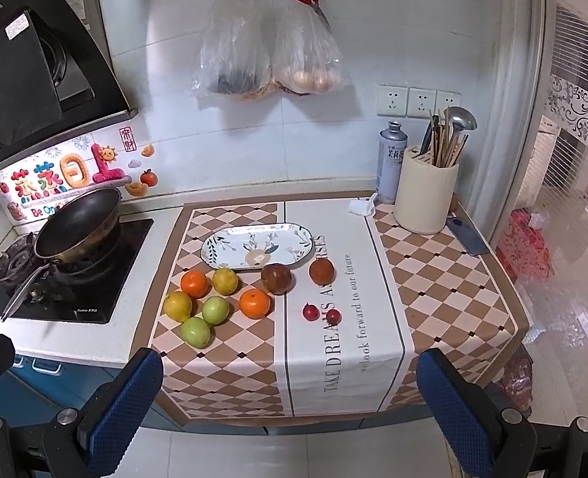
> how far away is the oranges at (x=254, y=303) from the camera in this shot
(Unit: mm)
587
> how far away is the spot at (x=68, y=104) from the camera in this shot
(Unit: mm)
601
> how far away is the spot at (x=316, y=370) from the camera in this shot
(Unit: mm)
532
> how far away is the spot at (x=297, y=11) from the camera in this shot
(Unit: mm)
548
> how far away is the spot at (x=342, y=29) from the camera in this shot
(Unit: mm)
623
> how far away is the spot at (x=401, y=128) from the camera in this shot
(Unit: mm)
810
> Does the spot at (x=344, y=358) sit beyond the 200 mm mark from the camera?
Yes
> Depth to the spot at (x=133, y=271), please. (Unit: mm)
726
